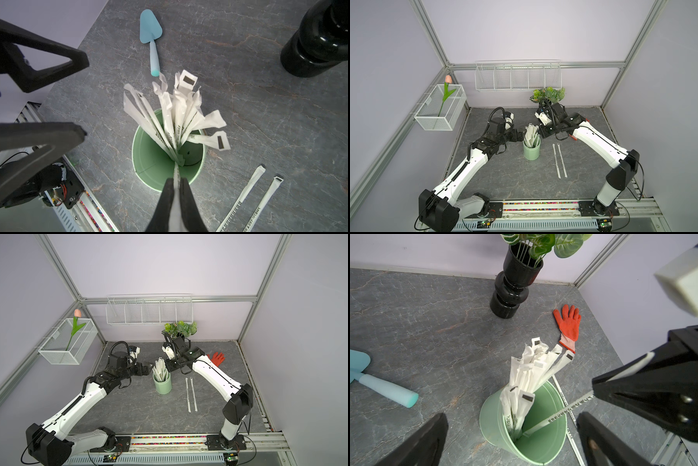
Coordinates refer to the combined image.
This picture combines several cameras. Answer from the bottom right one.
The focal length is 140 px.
<question>The single straw located at (563, 410) is how far from the camera (metres)? Tell me briefly.</question>
<answer>Estimated at 0.165 meters.</answer>
<question>With a tolerance of 0.04 meters, is the gripper pointed at the single straw located at (563, 410)? (Y/N)</question>
<answer>N</answer>
